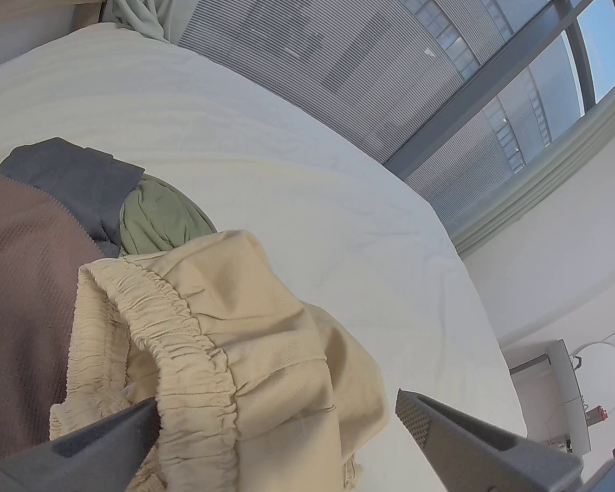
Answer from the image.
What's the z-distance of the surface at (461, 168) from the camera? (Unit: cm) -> Estimated at 144.9 cm.
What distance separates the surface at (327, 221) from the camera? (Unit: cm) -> 47.2 cm, roughly.
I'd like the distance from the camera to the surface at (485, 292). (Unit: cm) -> Close to 173.8 cm.
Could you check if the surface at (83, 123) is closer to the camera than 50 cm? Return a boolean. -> True
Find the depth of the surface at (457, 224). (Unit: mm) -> Its depth is about 1659 mm.
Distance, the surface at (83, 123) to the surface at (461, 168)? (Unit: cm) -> Somewhere around 182.7 cm.
